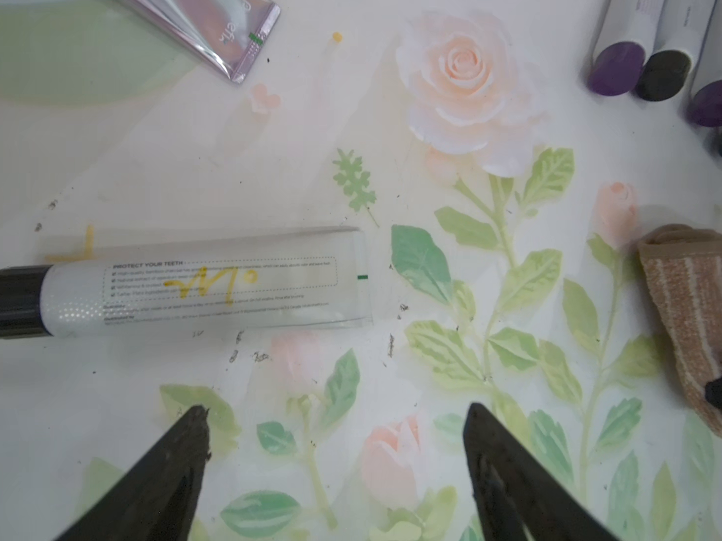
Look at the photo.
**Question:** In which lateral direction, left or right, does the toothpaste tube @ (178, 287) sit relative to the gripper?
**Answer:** I'm going with left.

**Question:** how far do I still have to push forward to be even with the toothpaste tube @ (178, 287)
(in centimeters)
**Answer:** It's 5.7cm.

